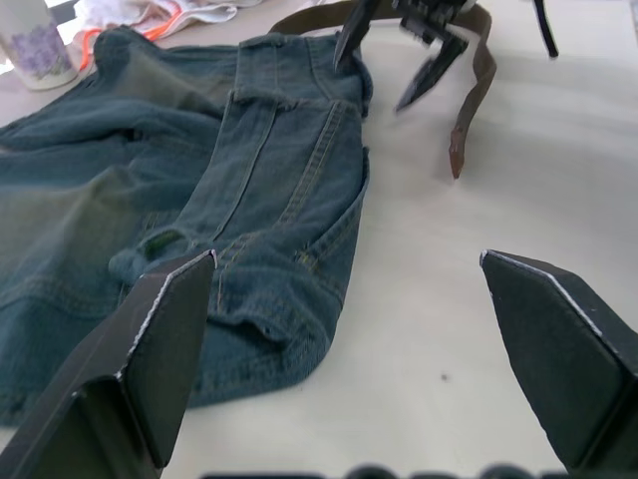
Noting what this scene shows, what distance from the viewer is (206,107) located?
1.251 feet

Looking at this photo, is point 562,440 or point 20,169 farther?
point 20,169

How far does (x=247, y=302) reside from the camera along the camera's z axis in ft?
0.661

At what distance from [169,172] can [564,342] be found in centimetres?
31.1

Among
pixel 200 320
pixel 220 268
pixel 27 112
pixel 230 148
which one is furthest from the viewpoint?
pixel 27 112

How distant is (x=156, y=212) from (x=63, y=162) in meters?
0.141

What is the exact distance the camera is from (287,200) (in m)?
0.266

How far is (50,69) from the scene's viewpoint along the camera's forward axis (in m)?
0.489

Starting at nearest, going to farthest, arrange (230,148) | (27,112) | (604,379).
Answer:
(604,379)
(230,148)
(27,112)

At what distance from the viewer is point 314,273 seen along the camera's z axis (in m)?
0.215

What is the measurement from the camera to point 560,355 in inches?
2.79

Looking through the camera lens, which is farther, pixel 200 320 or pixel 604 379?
pixel 200 320

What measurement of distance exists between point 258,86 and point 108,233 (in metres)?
0.209

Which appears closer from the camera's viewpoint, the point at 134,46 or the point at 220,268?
the point at 220,268

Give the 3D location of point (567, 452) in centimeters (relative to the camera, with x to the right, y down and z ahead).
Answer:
(4.5, 3.9, 6.9)

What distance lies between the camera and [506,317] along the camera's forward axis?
3.60 inches

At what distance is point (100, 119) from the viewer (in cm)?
37.7

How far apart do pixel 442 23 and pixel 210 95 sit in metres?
0.231

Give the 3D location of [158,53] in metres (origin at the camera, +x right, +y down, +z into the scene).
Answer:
(-0.199, -0.233, 0.493)

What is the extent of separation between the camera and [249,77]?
0.409 meters

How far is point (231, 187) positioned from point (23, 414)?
17.9 centimetres

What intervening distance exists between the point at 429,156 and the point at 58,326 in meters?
0.277

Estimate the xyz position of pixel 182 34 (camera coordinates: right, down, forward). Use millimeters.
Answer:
(-204, -313, 601)
